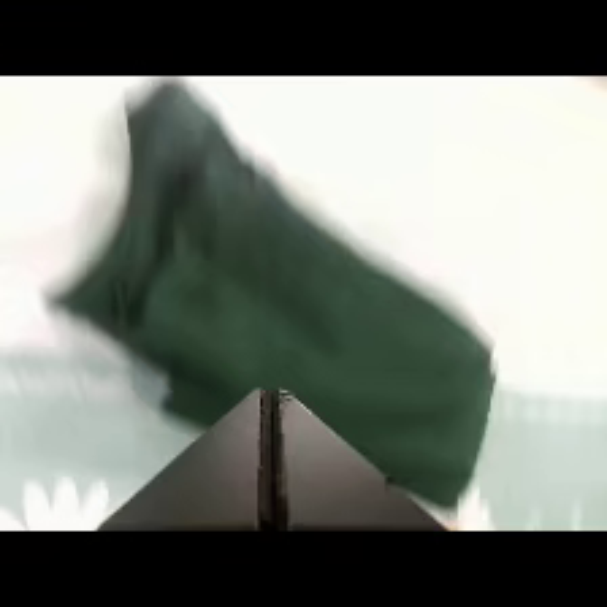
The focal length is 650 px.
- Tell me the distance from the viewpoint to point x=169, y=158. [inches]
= 17.3
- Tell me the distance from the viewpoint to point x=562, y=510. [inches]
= 24.0
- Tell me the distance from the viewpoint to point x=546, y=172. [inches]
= 26.4
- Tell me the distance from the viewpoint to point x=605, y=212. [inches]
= 28.4
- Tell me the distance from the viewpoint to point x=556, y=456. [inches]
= 24.4
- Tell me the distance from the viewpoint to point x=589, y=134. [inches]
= 28.2
